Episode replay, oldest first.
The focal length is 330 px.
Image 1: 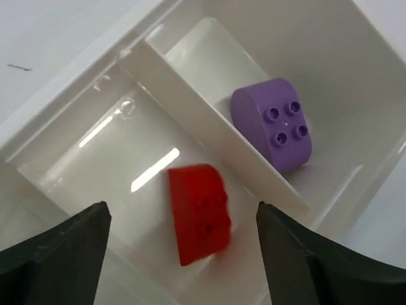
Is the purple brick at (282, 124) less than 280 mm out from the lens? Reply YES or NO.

YES

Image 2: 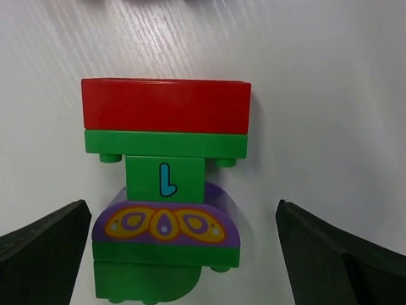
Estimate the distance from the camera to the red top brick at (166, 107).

126 mm

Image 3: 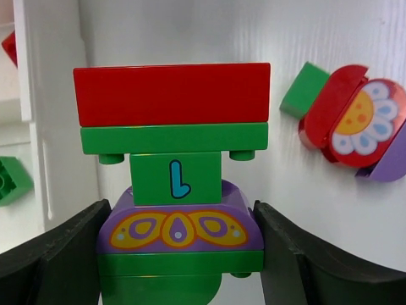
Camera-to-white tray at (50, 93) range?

217 mm

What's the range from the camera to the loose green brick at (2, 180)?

283 mm

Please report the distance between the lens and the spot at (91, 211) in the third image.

130 mm

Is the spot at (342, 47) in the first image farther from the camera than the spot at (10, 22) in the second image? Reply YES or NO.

YES

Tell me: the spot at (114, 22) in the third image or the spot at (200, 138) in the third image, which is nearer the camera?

the spot at (200, 138) in the third image

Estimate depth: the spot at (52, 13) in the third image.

235 mm

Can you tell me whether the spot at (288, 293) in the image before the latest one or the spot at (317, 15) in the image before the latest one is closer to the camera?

the spot at (317, 15) in the image before the latest one

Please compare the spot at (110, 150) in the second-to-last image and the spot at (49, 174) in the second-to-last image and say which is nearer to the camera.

the spot at (110, 150) in the second-to-last image

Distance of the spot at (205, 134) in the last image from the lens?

112 mm

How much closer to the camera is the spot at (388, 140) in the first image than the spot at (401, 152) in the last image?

38 mm

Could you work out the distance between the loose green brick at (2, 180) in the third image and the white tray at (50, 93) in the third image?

118 mm

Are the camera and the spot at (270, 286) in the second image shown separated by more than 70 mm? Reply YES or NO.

YES

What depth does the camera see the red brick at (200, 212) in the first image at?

207 mm

